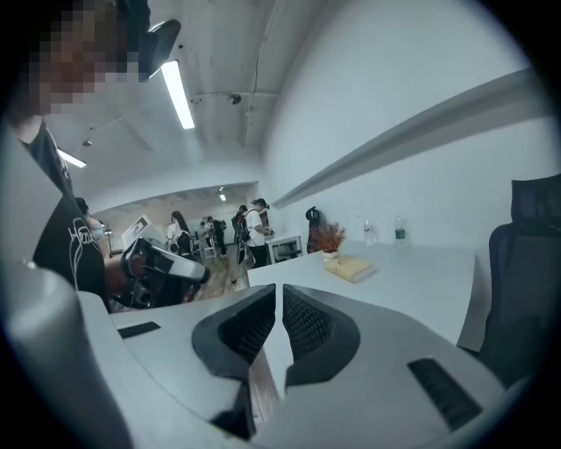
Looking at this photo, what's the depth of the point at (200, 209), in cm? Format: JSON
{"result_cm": 410}

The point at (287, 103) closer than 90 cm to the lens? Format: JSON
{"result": false}

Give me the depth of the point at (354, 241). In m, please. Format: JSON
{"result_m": 1.14}

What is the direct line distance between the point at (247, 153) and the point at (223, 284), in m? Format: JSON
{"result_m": 3.02}

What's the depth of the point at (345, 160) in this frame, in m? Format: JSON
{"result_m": 1.02}

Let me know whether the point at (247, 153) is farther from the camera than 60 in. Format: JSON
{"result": true}

